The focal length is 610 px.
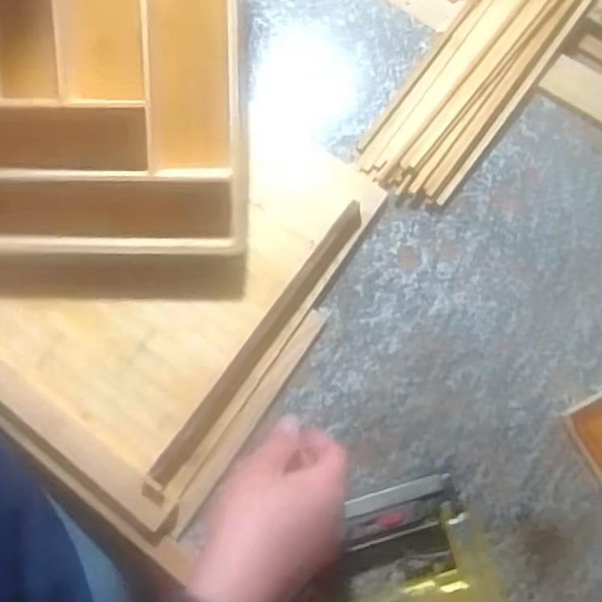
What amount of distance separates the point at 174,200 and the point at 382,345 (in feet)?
0.808

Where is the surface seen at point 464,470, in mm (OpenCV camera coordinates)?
(152, 153, 594)

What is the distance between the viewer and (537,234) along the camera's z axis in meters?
0.623

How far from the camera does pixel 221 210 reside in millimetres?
568

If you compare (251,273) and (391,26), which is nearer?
(251,273)

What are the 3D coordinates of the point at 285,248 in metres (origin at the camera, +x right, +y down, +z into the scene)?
(-0.015, -0.056, 0.608)

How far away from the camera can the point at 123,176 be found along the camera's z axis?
22.27 inches

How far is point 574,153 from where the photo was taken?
2.080 ft

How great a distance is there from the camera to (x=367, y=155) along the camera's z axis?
0.635m

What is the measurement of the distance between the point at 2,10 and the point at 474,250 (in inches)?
20.38

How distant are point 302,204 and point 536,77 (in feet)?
0.957

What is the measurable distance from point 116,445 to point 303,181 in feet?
1.023

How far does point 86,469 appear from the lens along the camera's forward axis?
0.578 metres

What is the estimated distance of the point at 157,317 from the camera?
607 mm

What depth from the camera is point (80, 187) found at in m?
0.570

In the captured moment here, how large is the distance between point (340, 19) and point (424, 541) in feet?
1.781

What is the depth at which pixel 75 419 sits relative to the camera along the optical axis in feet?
1.946

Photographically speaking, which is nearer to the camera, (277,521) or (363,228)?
(277,521)

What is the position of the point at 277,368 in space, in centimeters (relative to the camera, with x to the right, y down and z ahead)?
(-2.3, 6.1, 60.4)

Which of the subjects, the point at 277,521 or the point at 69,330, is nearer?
the point at 277,521

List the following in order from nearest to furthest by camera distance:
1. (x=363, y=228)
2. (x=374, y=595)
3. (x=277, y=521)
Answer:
(x=277, y=521)
(x=374, y=595)
(x=363, y=228)

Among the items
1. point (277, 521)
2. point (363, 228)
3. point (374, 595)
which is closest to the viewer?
point (277, 521)

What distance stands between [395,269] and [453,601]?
29.5 cm
